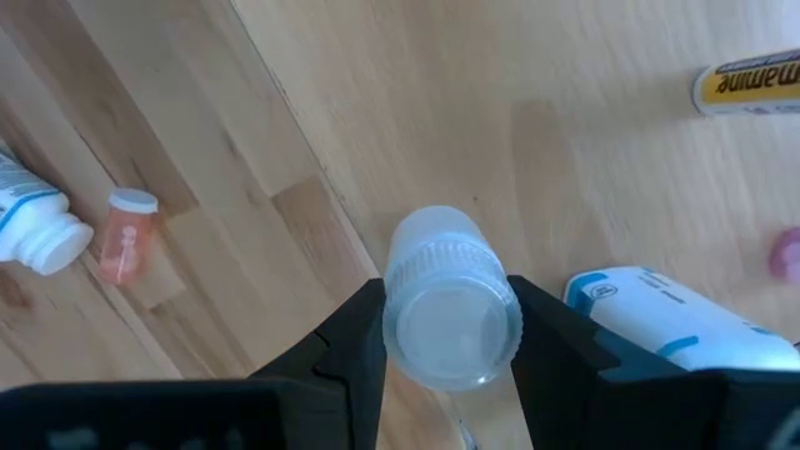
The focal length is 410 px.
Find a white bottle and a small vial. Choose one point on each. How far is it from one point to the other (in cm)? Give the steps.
White bottle: pixel (45, 236), depth ≈ 24.9 cm
Small vial: pixel (134, 204), depth ≈ 26.0 cm
Difference across the image ≈ 5.2 cm
Depth difference = 26.0 - 24.9 = 1.1 cm
Straight-line distance = √(difference across the image² + depth difference²) = √(5.2² + 1.1²) = 5.3 cm
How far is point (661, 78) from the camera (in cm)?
14.0
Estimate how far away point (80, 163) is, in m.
0.272
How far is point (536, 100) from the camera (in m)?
0.139
